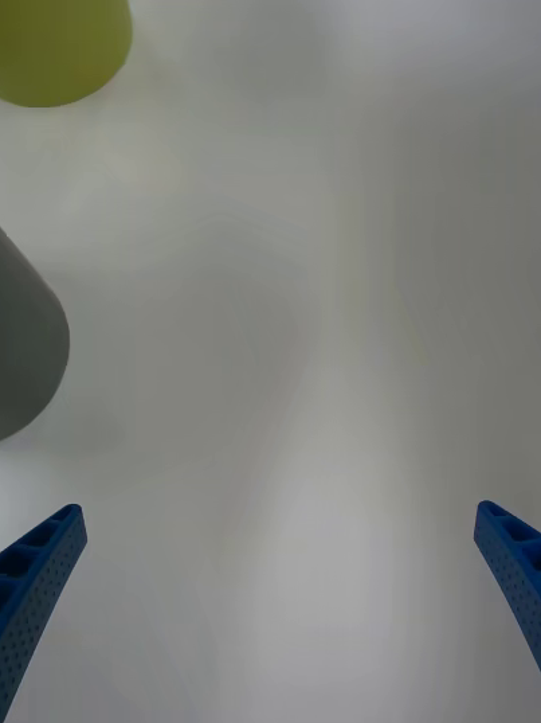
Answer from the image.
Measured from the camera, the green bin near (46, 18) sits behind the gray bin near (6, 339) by 8 cm.
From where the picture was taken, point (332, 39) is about 50 cm away.
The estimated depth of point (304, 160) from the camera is 47 cm.
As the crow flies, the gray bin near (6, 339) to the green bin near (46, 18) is 26 cm.
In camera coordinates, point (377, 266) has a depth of 44 cm.
